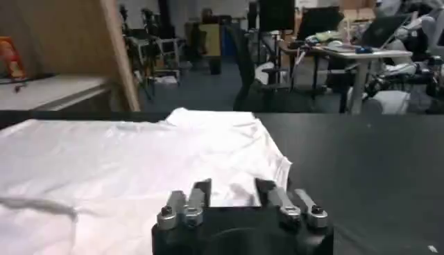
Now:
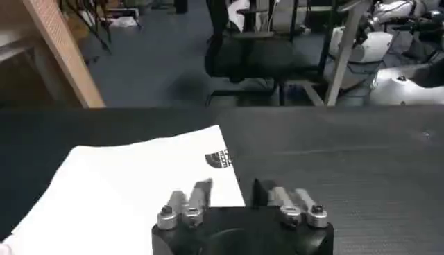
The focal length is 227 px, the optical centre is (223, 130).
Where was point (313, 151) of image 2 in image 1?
[295, 129]
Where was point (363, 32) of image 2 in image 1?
[374, 88]
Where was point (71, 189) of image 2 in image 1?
[160, 137]
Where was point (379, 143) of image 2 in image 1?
[336, 127]
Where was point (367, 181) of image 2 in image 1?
[321, 140]
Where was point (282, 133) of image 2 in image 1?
[278, 122]
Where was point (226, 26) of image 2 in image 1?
[253, 83]
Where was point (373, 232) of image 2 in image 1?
[317, 155]
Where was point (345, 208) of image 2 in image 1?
[305, 147]
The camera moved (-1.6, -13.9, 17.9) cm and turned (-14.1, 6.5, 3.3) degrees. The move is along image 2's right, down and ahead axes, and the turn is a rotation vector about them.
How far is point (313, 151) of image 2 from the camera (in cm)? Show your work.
In image 1: (295, 129)
Lens distortion: small
With the camera's turn undone = (295, 129) rotated by (14.1, -6.5, -3.3) degrees = (268, 69)
Shift in y = 69 - 151 = -82 px
Pixels from centre = 69 - 130 = -61 px
Depth = (focal length × move down - pixels from centre × move ahead) / shift = (227 × (-13.9) - (-61) × 17.9) / (-82) = (-3155.3 - (-1091.9)) / (-82) = -2063.4 / (-82) = 25.2 cm
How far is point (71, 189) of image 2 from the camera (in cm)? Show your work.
In image 1: (160, 137)
Lens distortion: small
With the camera's turn undone = (160, 137) rotated by (14.1, -6.5, -3.3) degrees = (128, 84)
Shift in y = 84 - 189 = -105 px
Pixels from centre = 84 - 130 = -46 px
Depth = (focal length × move down - pixels from centre × move ahead) / shift = (227 × (-13.9) - (-46) × 17.9) / (-105) = (-3155.3 - (-823.4)) / (-105) = -2331.9 / (-105) = 22.2 cm
